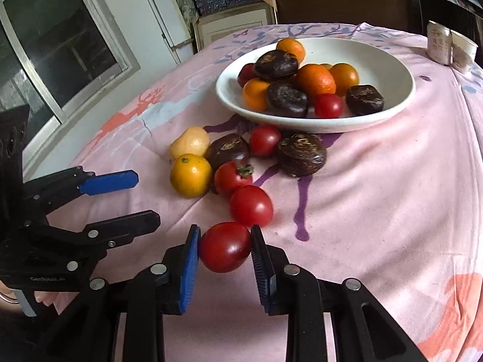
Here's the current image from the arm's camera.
When rendering a z-buffer whose values increase with distance from the camera, which has the larger value, the orange seen at (x=292, y=46) or the red tomato seen at (x=225, y=246)?
a: the orange
b: the red tomato
-> a
Ranking the objects by how close they appear to the image's bottom edge, closest first, does the red tomato seen at (x=225, y=246) rank above the orange seen at (x=292, y=46)?
a: yes
b: no
-> a
